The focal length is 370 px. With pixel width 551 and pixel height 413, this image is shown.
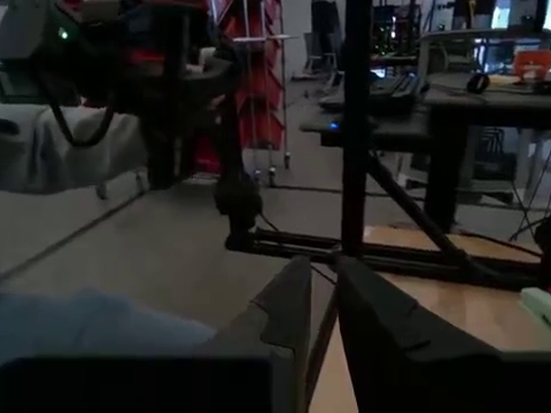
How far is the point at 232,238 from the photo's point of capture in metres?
0.83

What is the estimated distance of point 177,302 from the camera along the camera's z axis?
179.8 centimetres

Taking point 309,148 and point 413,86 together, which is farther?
point 309,148

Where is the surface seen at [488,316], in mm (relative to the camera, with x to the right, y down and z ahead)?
(348, 179, 596)

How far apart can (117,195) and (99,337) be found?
2573 mm

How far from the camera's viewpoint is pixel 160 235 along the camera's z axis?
7.845 feet

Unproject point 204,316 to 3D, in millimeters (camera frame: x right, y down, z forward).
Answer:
(-317, 494, 1693)

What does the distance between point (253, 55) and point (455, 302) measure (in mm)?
2537

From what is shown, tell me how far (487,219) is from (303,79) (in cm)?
369.5

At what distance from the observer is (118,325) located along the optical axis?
67.7 cm

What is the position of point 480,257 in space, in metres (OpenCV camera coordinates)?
(0.400, 0.100, 0.715)

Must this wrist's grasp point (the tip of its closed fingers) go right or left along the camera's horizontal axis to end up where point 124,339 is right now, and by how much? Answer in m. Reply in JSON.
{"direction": "left", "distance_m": 0.281}

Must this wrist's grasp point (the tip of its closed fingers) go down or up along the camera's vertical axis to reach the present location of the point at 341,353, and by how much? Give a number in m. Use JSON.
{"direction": "down", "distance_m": 0.201}

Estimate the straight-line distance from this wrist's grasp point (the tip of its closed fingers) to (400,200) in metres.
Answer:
0.58

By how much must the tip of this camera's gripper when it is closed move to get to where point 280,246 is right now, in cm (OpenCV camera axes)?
(-0.2, 6.7, 69.9)

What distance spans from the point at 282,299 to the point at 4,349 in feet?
2.20

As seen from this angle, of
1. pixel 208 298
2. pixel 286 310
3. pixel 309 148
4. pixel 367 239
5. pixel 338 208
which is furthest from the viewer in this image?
pixel 309 148

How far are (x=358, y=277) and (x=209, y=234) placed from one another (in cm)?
232.3

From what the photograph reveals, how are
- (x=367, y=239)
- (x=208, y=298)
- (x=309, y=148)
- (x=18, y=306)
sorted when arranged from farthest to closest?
(x=309, y=148)
(x=208, y=298)
(x=367, y=239)
(x=18, y=306)

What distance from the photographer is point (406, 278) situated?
700 mm

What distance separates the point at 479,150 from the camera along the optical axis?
5.191 feet

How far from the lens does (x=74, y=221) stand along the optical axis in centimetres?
264.2

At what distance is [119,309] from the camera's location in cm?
70.0

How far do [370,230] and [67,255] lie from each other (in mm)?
2018

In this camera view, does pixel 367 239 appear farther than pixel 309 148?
No

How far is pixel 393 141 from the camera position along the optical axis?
1.00 m
